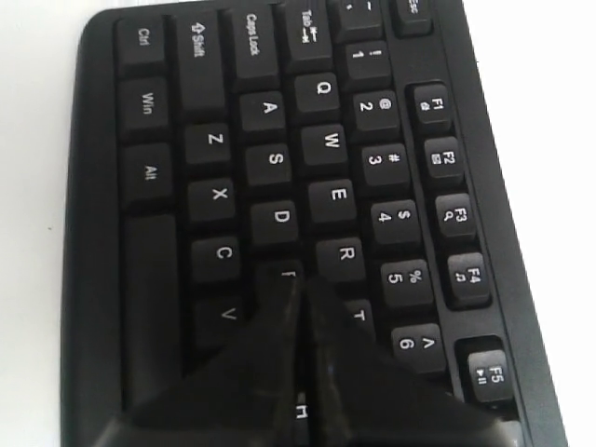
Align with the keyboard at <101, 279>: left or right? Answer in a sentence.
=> Relative to the end effector, the keyboard at <101, 279> falls on the left.
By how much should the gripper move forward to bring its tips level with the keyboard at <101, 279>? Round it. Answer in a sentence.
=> The forward offset of the keyboard at <101, 279> from the gripper's fingertips along the gripper's axis is 1 inch.
